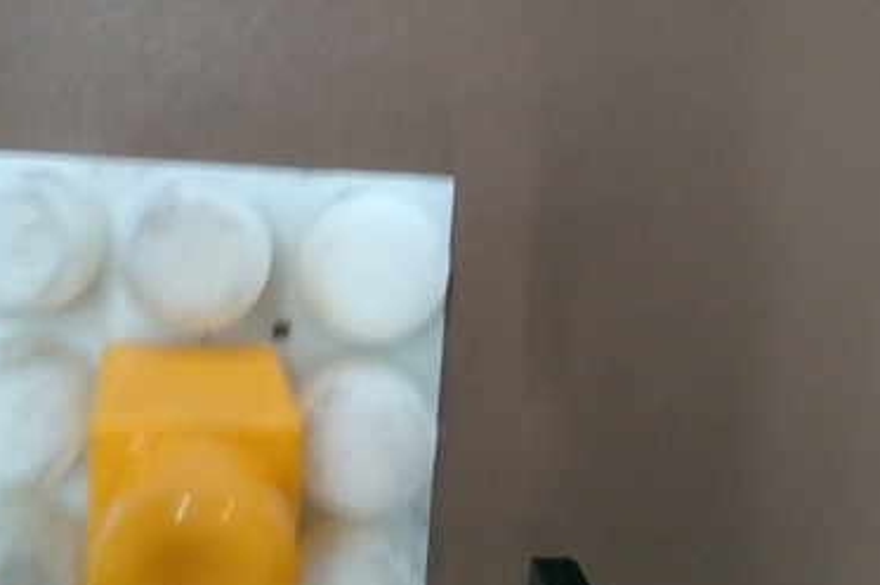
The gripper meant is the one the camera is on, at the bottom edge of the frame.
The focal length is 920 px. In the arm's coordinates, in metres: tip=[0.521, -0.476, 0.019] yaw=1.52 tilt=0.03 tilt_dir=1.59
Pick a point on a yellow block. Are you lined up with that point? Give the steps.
Yellow block: at (185, 555)
Where the gripper would land: (263, 579)
Error right in the image ≈ -0.007 m
Error up in the image ≈ 0.025 m
Image right, in the arm's axes = (cos(yaw), sin(yaw)) = (cos(1.52), sin(1.52)) = (0.051, 0.999)
Image up, in the arm's axes = (-sin(yaw), cos(yaw)) = (-0.999, 0.051)
Move = error right × image right + error up × image up = -0.007 × (0.051, 0.999) + 0.025 × (-0.999, 0.051) = (-0.025, -0.006) m
New position = tip + move = (0.521, -0.476) + (-0.025, -0.006) = (0.496, -0.482) m
Distance to move = √((-0.025)² + (-0.006)²) = 0.026 m
Lined up (within 0.02 m)? 0.026 ≥ 0.02, so no
